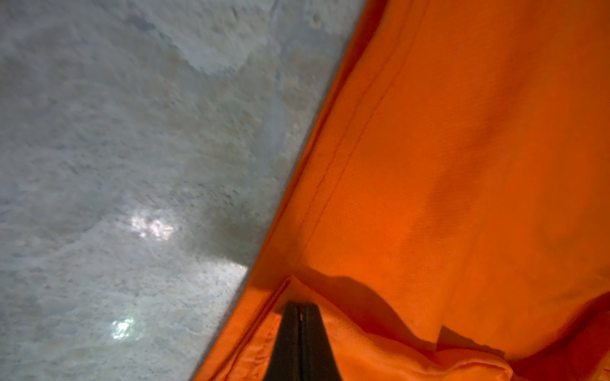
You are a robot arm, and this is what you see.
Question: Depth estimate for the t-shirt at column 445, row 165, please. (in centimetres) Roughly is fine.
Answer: 10 centimetres

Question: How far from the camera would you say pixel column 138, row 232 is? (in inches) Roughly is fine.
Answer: 3 inches

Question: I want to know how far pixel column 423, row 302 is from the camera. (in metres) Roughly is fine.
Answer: 0.12 metres

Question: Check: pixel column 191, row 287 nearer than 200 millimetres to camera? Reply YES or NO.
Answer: YES

